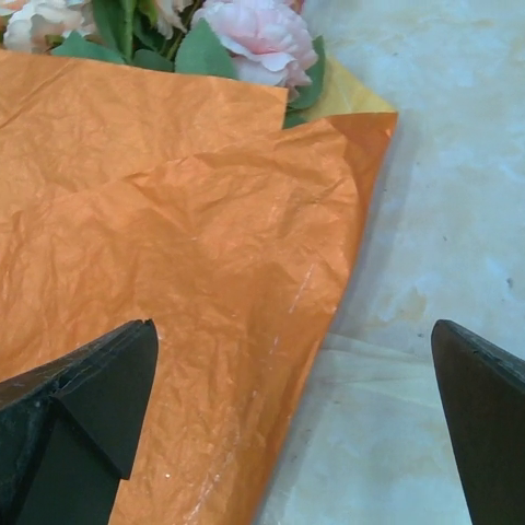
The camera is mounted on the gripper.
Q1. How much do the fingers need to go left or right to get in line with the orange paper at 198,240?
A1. left: 2.1 inches

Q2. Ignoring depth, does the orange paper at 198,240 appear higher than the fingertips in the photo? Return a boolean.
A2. true

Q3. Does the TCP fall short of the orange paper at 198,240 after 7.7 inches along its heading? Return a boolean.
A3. false

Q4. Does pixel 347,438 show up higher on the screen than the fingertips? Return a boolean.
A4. false

